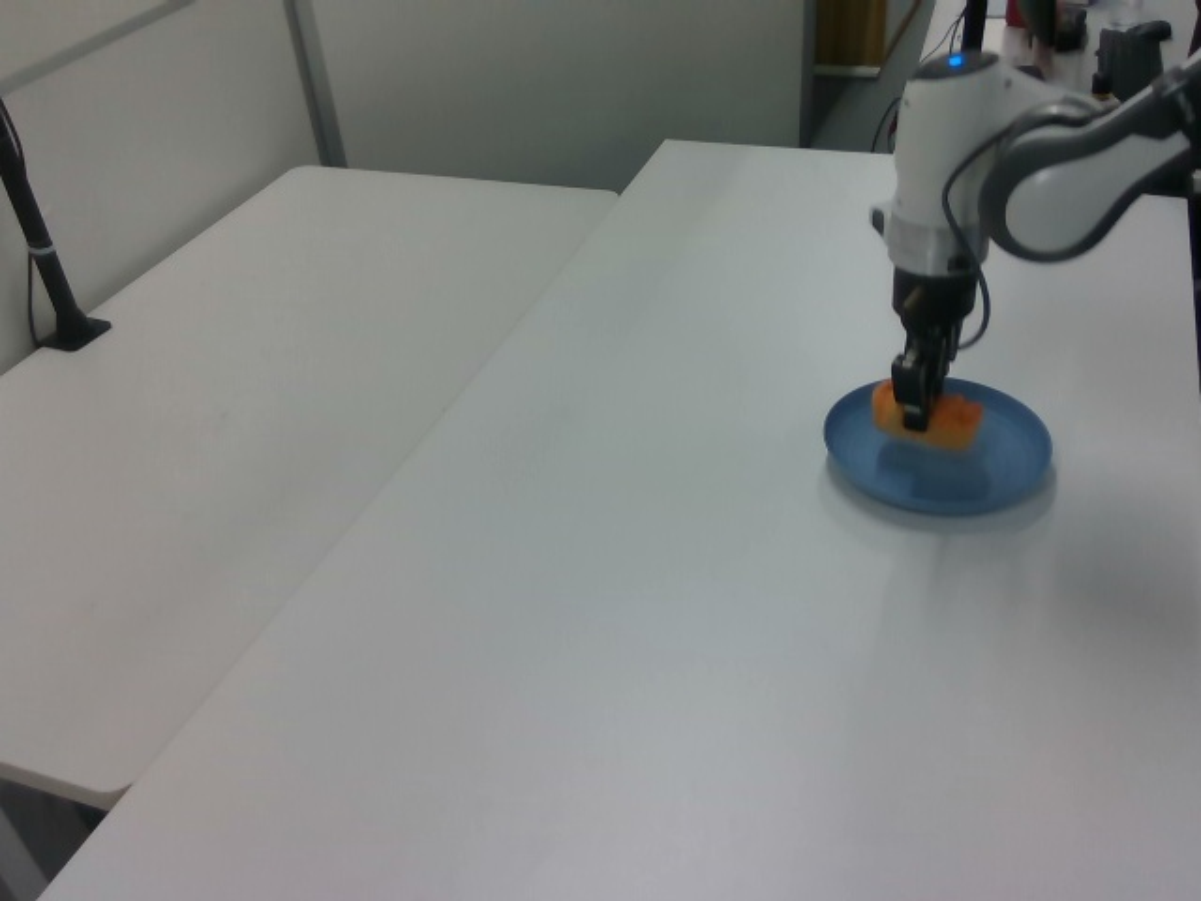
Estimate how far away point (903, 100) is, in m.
0.969
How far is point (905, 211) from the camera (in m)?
1.005
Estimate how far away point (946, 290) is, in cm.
103.2
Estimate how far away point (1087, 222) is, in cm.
86.7
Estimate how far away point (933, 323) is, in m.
1.053
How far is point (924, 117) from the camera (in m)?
0.949
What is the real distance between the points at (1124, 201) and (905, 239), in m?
0.199
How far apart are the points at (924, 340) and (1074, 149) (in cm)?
25.0
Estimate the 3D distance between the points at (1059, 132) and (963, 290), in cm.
18.7
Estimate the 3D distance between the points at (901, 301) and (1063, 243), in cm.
19.9
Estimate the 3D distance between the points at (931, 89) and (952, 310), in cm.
20.6
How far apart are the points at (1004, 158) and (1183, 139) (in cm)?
12.4
